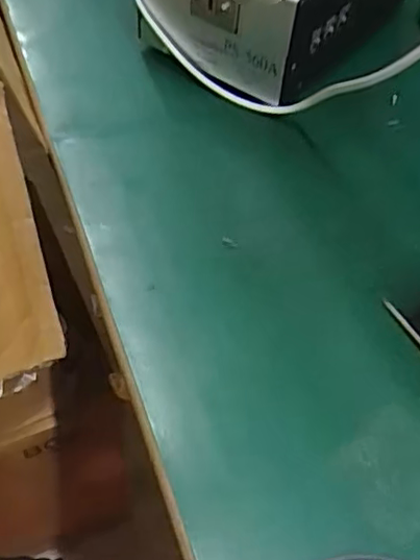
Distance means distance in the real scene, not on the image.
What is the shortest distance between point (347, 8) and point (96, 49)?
62.1 centimetres

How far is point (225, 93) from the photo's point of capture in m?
0.430

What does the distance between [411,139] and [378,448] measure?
8.66 inches

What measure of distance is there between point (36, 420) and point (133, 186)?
0.334 metres

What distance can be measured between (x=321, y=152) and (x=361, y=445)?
19.3 centimetres

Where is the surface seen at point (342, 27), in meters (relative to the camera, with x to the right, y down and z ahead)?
(0.083, -0.161, 0.420)

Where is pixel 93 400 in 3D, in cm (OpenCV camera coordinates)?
(-13.3, 13.7, 69.8)

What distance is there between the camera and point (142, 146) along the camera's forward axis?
1.339 ft

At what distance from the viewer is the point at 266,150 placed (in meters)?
0.406

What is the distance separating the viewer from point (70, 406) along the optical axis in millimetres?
658

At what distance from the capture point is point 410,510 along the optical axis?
0.904 feet

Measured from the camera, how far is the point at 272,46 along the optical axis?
15.34 inches

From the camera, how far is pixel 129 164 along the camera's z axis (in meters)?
0.399

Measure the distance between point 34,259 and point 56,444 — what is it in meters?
0.341

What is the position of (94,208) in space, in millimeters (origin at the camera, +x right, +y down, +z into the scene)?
(-71, -44, 379)

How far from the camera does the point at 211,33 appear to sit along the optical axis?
0.408m

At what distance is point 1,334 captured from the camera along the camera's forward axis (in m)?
0.392
